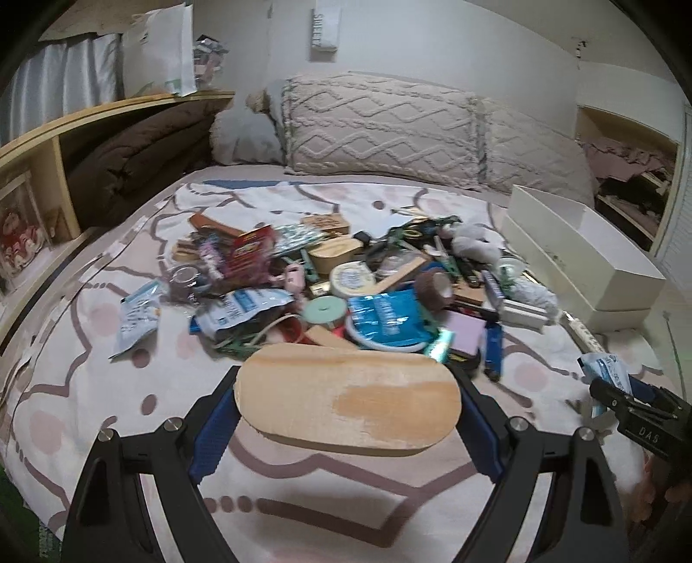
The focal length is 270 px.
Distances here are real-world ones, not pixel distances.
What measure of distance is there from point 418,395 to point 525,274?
38.4cm

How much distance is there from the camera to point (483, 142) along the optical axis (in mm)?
747

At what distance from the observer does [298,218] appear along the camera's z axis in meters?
0.457

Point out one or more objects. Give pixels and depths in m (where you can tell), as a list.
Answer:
- wooden shelf [52,151]
- flat oval wooden board [346,396]: 0.086 m

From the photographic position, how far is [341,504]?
133 millimetres

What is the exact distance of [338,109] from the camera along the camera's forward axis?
0.669m

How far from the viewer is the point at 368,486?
0.473ft

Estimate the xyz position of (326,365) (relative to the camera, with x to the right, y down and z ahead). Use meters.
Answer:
(-0.006, 0.024, 0.093)

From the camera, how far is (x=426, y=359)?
95 mm

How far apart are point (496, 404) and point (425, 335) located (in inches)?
6.01

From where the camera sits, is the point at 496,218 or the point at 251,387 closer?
the point at 251,387

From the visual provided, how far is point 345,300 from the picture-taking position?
11.25 inches

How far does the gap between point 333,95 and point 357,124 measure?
130 mm

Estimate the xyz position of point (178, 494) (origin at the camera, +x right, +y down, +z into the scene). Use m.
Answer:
(-0.040, 0.048, 0.041)

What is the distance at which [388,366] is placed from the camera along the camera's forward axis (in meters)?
0.092

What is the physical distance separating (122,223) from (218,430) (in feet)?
2.065

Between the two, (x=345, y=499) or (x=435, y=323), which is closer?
(x=345, y=499)

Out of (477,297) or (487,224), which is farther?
(487,224)
